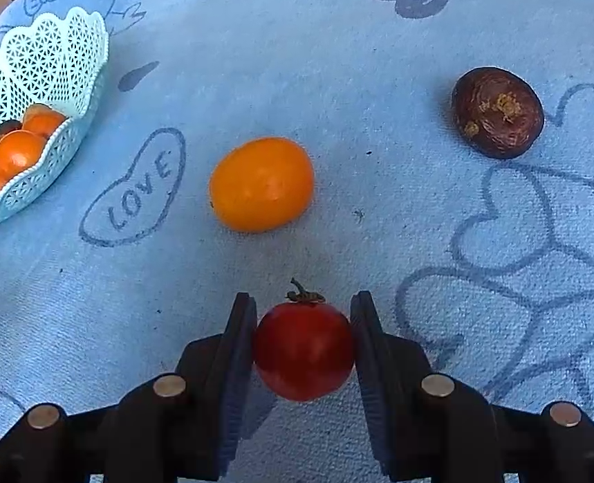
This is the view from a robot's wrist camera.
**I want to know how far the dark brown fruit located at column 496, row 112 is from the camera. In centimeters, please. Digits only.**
15.8

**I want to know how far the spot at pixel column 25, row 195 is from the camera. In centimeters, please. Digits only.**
21.4

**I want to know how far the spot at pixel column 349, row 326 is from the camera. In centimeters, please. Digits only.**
11.8

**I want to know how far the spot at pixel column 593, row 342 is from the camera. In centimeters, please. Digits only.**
11.8

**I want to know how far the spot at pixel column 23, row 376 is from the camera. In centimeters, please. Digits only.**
17.3

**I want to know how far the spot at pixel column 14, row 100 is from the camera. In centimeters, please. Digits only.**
30.8

